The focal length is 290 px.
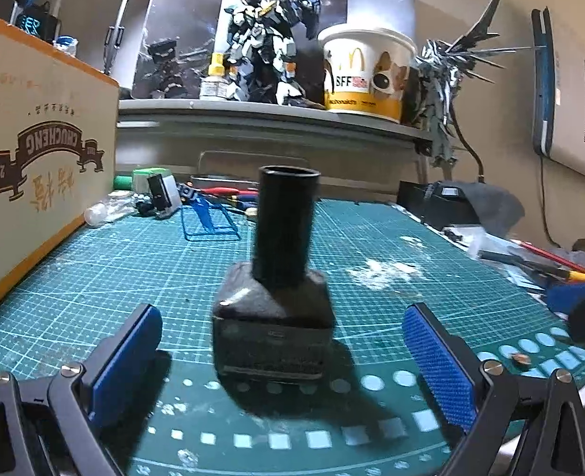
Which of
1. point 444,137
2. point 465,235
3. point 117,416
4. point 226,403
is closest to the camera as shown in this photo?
point 117,416

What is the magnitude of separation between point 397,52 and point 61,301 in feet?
1.662

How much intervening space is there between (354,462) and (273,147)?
0.524 m

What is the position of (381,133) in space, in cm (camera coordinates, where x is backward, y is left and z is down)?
(-48.6, -16.2, -18.7)

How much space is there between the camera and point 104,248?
0.197 m

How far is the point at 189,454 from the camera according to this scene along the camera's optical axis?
68 mm

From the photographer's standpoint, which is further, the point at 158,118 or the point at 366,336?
the point at 158,118

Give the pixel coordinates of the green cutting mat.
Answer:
(378,238)

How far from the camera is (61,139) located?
0.561 ft

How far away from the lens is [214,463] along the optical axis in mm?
67

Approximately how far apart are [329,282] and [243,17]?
50.7cm

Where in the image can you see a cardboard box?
[10, 171]

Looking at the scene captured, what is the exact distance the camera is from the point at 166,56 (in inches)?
15.63

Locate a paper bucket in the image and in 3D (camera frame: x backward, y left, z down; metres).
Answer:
(366, 72), at (-0.381, -0.115, -0.248)

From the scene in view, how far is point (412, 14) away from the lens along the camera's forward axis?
428mm

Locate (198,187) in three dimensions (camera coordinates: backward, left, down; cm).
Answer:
(-42.3, 14.2, -7.6)

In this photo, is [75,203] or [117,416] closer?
[117,416]

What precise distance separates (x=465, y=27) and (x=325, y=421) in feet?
2.947

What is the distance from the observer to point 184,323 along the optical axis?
13.3cm

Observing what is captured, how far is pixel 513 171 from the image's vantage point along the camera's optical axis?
665 millimetres

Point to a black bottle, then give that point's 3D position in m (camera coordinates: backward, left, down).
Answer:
(279, 285), at (-0.102, 0.005, 0.017)
